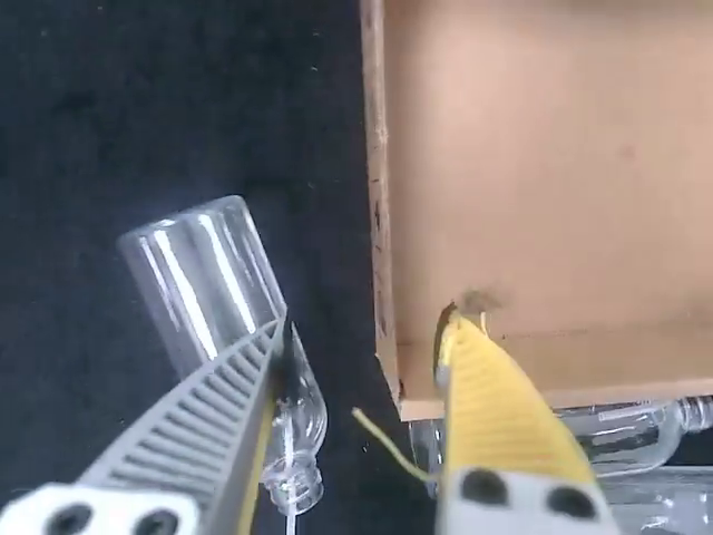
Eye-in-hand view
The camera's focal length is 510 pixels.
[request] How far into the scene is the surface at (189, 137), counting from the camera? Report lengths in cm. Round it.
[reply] 20 centimeters
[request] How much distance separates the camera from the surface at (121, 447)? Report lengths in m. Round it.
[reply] 0.09 meters
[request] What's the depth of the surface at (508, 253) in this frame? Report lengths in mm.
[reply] 205 millimeters
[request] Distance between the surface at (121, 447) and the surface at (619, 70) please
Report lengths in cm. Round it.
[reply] 21 centimeters
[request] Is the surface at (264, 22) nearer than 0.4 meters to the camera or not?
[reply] yes
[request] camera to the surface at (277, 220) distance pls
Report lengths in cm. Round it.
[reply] 20 centimeters
